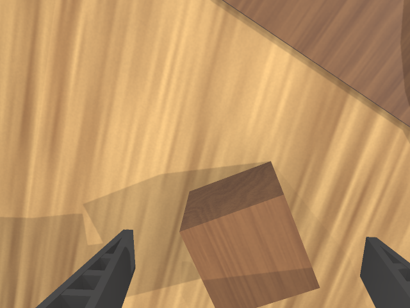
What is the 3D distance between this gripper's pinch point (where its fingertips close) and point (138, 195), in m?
0.039

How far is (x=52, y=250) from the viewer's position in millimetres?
129

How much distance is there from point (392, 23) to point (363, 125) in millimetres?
29

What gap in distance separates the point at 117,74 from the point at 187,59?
0.070ft

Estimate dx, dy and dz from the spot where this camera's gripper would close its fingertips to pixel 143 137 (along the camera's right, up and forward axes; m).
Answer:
(-0.031, 0.033, 0.009)

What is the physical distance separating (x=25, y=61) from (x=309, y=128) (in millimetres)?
87

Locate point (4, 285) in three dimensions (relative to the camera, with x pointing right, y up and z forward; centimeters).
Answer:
(-7.1, -4.7, 13.4)

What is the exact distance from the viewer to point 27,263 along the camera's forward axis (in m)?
0.131

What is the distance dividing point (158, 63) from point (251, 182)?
0.143 ft

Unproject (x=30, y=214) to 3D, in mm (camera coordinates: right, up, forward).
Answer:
(-58, -20, 126)

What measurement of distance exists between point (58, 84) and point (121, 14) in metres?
0.028

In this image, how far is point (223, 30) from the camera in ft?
0.350

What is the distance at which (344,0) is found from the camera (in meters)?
0.101

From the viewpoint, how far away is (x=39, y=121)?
0.383ft

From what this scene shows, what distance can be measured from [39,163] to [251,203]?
7.1cm

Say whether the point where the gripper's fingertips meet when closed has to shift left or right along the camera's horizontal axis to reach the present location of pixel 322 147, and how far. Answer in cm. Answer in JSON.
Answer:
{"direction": "right", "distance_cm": 2.4}

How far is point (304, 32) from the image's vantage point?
0.104 meters

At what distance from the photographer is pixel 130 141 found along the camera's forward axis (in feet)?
0.384

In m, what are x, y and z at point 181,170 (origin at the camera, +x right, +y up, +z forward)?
(-0.008, -0.005, 0.119)

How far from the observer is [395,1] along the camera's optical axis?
0.100 meters

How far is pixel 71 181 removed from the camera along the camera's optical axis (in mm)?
122
